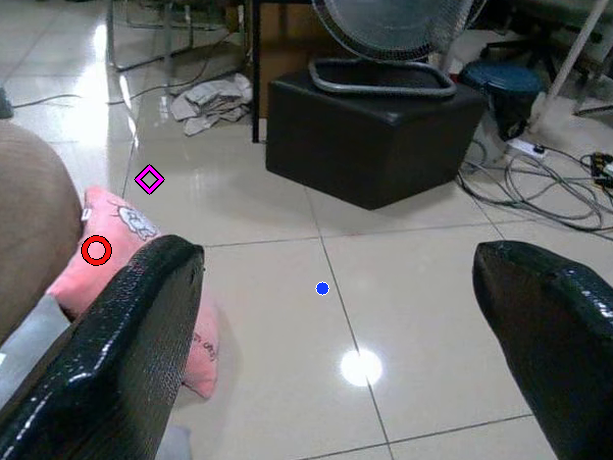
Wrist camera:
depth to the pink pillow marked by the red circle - 60.9 cm
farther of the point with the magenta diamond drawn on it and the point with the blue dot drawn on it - The point with the magenta diamond drawn on it
